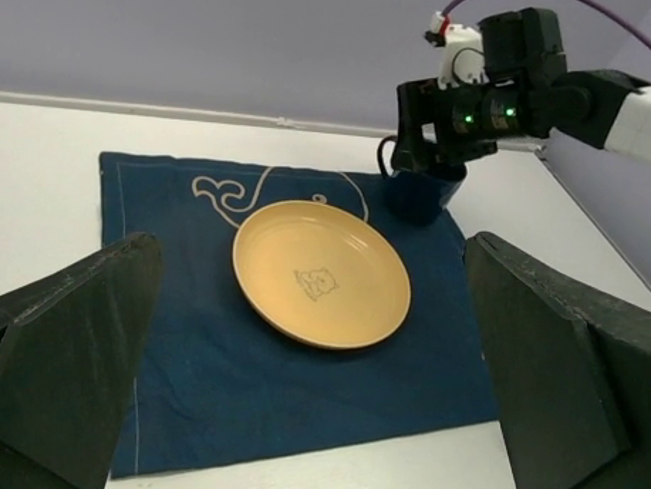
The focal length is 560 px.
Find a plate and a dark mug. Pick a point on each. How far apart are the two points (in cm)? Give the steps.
Plate: pixel (316, 267), depth: about 62.0 cm
Dark mug: pixel (417, 196), depth: about 72.3 cm
Difference in the image plane: about 14.9 cm
Depth difference = 72.3 - 62.0 = 10.3 cm
Total distance = sqrt(difference in the image plane^2 + depth difference^2) = sqrt(14.9^2 + 10.3^2) = 18.1 cm
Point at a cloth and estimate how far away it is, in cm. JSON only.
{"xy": [230, 391], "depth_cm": 47.7}
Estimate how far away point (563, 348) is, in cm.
8.9
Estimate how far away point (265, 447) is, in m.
0.45
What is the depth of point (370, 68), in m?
0.83
